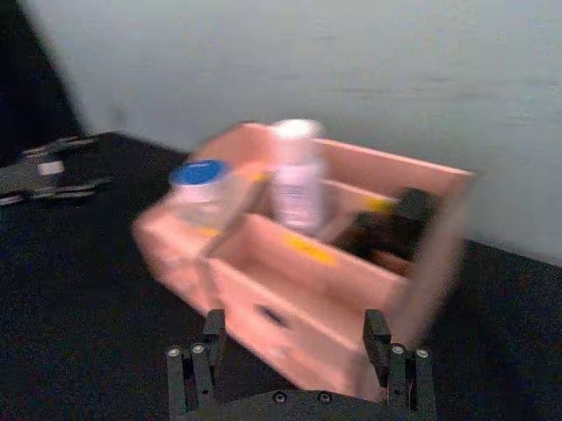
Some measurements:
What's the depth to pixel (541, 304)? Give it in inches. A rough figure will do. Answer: 13 in
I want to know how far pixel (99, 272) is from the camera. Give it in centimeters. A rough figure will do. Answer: 45 cm
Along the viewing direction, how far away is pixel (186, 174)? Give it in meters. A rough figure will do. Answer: 0.33 m
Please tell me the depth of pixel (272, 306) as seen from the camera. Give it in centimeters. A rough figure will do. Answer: 27 cm
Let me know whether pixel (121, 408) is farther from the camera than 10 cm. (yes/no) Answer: yes
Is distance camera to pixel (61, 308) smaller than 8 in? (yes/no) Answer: no
